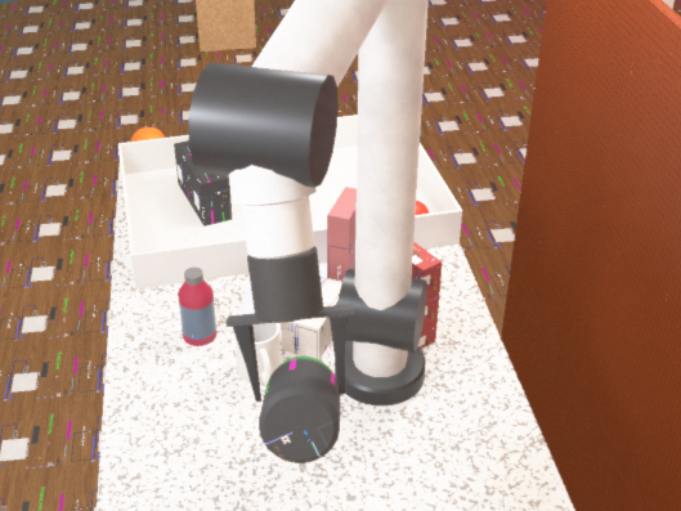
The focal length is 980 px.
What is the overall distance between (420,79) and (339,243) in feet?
1.468

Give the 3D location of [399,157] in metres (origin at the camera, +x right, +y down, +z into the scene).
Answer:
(0.076, -0.126, 1.262)

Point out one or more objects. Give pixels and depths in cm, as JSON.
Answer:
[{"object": "box", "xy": [202, 188], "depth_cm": 181.8}, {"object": "jar", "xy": [300, 411], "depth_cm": 94.2}, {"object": "bottle", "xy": [197, 309], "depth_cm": 154.9}]

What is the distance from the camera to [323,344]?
5.149 feet

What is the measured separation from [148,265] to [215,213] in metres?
0.219

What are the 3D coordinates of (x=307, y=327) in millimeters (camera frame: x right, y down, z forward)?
(-53, 114, 1537)

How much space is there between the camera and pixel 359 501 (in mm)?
1343

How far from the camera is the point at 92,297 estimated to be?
112.68 inches

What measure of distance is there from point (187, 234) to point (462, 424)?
67.4cm

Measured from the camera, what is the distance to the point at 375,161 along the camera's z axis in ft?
4.161

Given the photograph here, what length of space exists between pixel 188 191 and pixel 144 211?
9.6 cm

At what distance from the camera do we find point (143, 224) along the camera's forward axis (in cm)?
187.3

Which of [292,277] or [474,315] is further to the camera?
[474,315]

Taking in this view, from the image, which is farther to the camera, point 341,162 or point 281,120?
point 341,162

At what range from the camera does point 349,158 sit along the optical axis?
2075 millimetres

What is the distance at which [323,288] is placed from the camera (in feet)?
5.282

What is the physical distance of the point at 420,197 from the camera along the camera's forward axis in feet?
6.411
